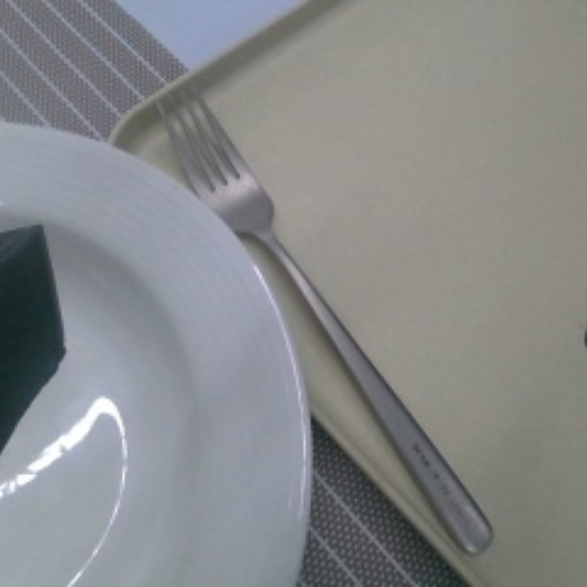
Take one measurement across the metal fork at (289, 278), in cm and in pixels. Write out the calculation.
Real size ≈ 20.5 cm
Edges: (167, 99), (476, 552)
Apparent size = √((476 − 167)² + (552 − 99)²) = 548 px
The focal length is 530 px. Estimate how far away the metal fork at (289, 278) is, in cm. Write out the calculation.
Depth = focal length × real size ÷ apparent size = 530 × 20.5 ÷ 548 = 19.8 cm
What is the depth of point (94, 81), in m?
0.231
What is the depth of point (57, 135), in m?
0.180
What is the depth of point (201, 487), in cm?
15.0
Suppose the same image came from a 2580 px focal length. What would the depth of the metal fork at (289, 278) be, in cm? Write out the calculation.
Depth = focal length × real size ÷ apparent size = 2580 × 20.5 ÷ 548 = 96.5 cm
